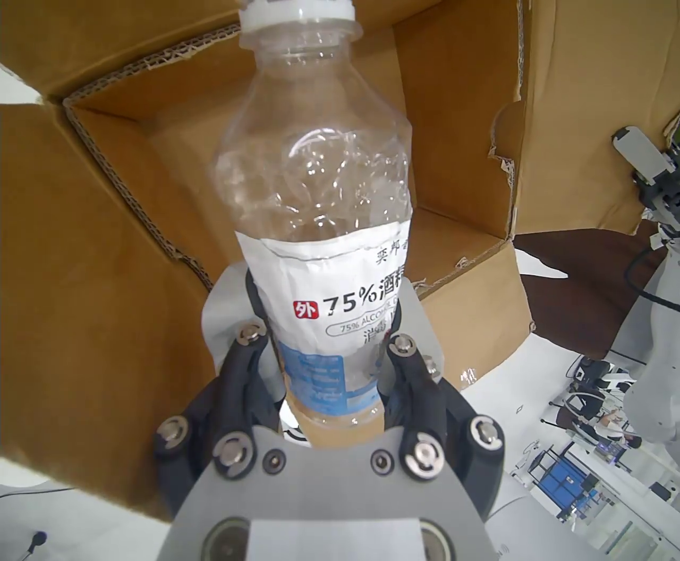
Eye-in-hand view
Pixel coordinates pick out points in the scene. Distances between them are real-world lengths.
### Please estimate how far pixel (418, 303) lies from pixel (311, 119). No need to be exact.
Best guess: 0.08 m.

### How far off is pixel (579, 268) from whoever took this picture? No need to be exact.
Its depth is about 0.64 m.

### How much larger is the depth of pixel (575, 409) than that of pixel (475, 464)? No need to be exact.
It's 3.52 m deeper.

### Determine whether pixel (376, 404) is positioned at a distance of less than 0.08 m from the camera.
Nope

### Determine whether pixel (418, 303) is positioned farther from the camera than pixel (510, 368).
Nope

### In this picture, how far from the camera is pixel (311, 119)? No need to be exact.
The depth is 0.06 m.

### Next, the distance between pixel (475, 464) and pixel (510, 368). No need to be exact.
About 3.19 m.

